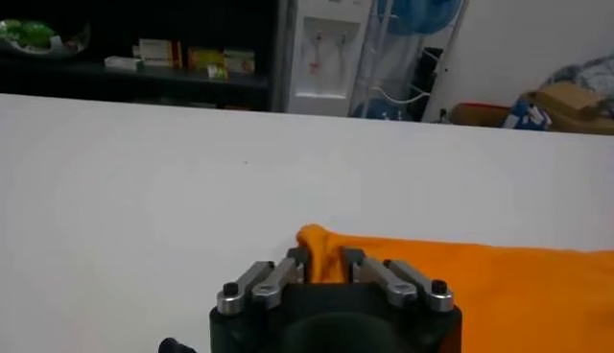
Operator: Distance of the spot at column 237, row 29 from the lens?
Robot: 1.53 m.
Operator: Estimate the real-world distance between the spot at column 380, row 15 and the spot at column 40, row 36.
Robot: 1.42 m.
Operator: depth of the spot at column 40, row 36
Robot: 1.19 m.
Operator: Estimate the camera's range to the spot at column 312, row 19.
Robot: 1.25 m.
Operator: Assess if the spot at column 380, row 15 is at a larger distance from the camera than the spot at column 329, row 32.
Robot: Yes.
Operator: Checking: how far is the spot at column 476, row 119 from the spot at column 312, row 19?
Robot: 1.27 m.
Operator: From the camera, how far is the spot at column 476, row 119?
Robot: 1.95 m.
